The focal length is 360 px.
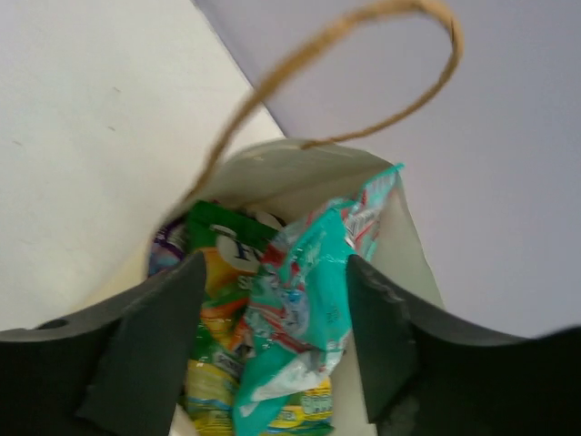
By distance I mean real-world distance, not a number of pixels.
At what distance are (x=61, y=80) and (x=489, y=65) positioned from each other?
0.432 meters

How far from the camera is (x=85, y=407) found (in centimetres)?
6.5

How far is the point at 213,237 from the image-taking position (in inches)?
10.42

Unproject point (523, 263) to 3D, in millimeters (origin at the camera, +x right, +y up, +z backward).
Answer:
(270, -53, -408)

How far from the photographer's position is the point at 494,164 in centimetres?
36.8

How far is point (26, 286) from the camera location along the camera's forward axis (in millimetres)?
326

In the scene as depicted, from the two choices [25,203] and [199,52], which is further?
[199,52]

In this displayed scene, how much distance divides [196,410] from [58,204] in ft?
0.857

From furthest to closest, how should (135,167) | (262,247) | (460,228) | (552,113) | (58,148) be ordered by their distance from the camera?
(460,228), (135,167), (58,148), (552,113), (262,247)

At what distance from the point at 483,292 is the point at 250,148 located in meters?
0.420

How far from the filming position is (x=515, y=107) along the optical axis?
32.7 cm

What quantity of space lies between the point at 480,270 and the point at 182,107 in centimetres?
43.2

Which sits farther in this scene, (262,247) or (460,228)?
(460,228)

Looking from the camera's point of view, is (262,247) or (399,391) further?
(262,247)

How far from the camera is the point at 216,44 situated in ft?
1.640

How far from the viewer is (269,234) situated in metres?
0.300

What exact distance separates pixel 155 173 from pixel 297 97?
0.212 meters

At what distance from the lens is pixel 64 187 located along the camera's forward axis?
14.18 inches

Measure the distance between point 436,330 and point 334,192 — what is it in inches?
8.63

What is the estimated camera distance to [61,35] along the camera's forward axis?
0.391m

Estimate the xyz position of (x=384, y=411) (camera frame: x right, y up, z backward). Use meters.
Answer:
(0.025, -0.051, -0.092)

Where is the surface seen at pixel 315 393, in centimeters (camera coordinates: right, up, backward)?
(1.7, -12.1, -24.3)

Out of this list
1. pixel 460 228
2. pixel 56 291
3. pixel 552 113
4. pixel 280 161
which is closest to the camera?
pixel 280 161
